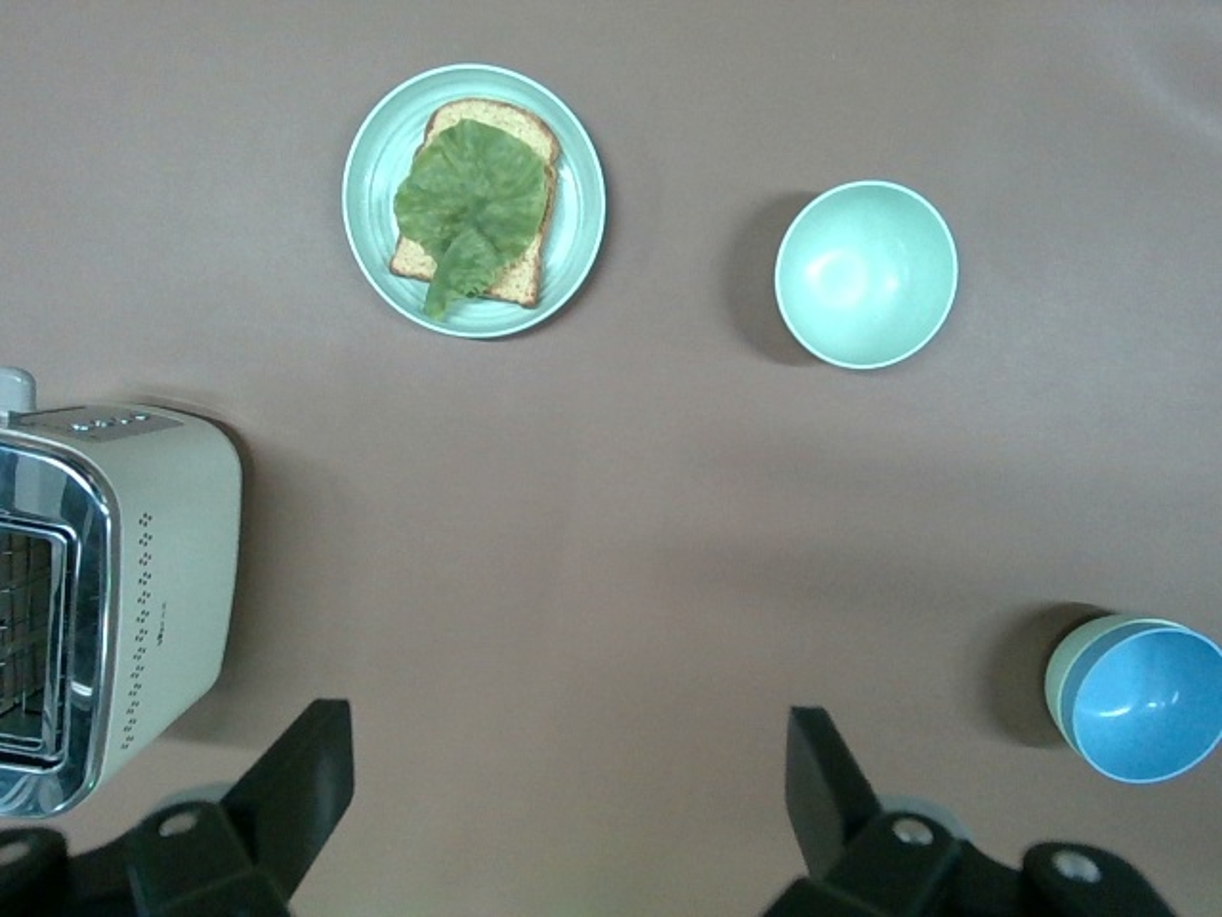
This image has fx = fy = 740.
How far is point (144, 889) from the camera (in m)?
0.091
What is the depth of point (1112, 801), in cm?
67.6
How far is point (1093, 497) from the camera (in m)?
0.628
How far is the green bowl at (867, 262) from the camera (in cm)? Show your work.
True size ~ 13.5 cm
Edges: (866, 182), (866, 367)
Apparent size = 367 - 182 = 185 px
Distance from the camera = focal length * true size / apparent size = 740 * 13.5 / 185 = 54.0 cm
